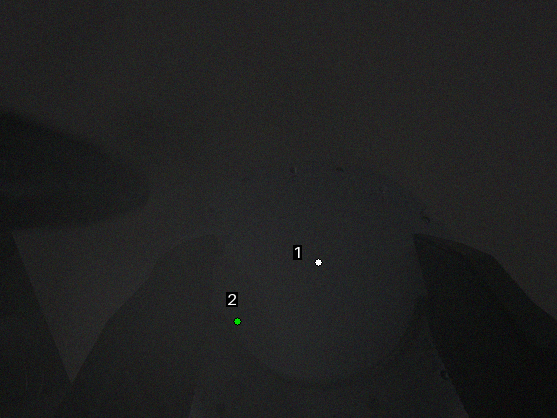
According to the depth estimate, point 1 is 3.6 inches from the camera.
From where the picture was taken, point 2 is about 3.3 inches away.
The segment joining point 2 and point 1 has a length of 1.0 inches.
